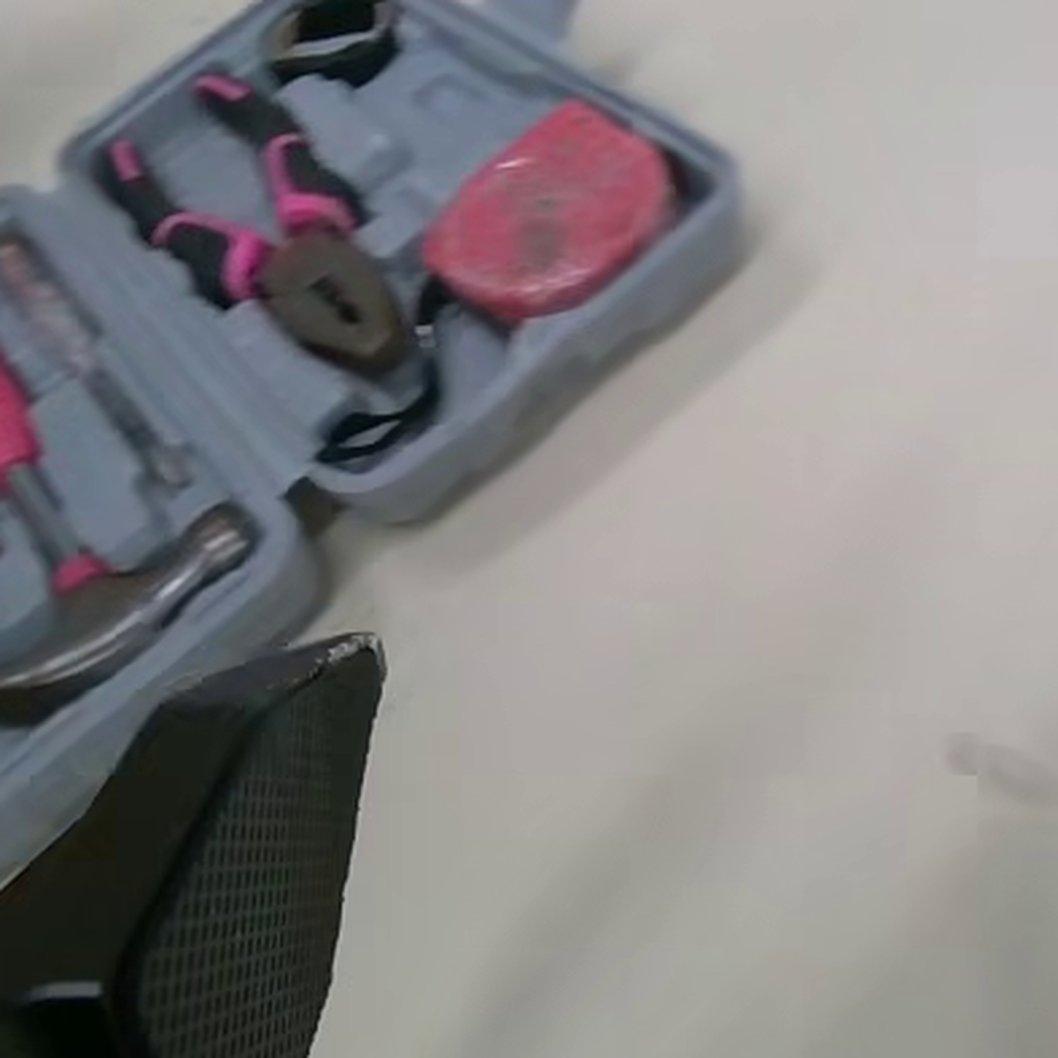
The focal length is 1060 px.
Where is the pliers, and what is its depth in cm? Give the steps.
Position in the image: (319, 284)
Endpoints: (204, 297), (341, 179)
Size in the image = √((341 - 204)² + (297 - 179)²) = 181 px
Real size ≈ 4.7 cm
Distance = focal length × real size / size in the image = 1060 × 4.7 / 181 = 27.5 cm
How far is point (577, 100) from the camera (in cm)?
26.9
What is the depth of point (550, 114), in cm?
26.2
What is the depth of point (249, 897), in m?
0.07
